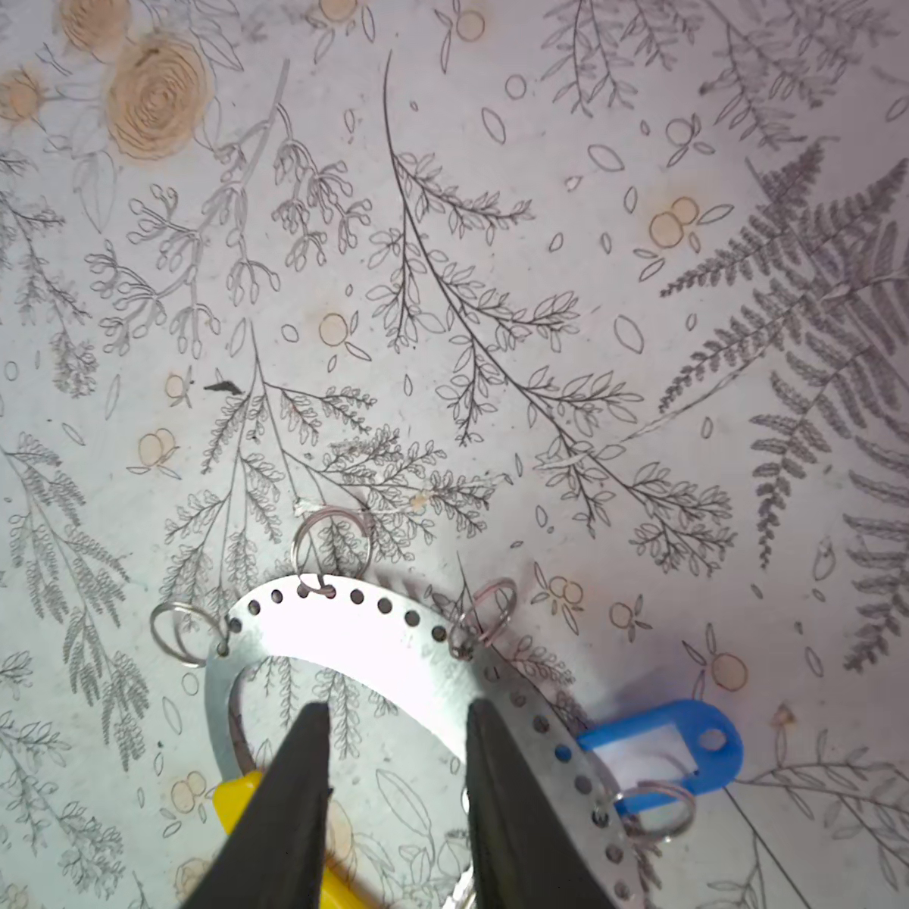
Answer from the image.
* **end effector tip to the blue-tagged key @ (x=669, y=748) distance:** 7.7 centimetres
